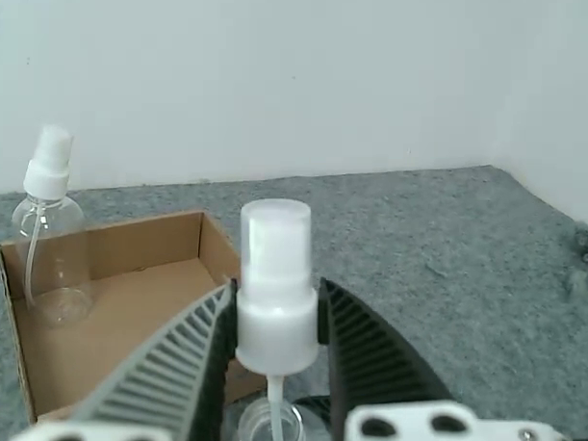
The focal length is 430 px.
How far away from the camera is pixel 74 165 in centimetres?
49.7

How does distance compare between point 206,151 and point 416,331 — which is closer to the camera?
point 416,331

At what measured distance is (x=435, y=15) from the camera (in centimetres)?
56.2

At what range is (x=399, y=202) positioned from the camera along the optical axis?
0.594 meters

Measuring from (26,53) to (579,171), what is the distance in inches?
28.31

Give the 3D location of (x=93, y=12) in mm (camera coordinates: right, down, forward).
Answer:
(-193, -200, 419)

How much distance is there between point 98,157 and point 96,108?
0.192 feet

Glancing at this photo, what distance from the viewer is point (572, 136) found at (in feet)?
2.107

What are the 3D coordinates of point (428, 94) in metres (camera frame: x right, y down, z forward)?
(0.197, -0.183, 0.635)

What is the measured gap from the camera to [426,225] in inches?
22.06

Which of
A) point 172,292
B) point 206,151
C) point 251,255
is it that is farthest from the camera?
point 206,151

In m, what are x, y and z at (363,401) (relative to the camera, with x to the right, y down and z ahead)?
(0.013, 0.033, 0.080)

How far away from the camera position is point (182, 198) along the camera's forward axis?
1.688 ft

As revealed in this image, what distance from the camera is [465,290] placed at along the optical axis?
18.43 inches

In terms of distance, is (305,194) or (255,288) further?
(305,194)

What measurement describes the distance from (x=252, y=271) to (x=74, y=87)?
0.426 meters

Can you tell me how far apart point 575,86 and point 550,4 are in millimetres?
121

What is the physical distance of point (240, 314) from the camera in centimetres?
12.0

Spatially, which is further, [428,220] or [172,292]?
[428,220]

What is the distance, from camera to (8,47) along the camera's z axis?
0.409 meters

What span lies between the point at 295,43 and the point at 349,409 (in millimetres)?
505

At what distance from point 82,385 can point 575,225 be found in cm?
65.5

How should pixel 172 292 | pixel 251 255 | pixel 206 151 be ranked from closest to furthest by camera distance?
pixel 251 255 < pixel 172 292 < pixel 206 151
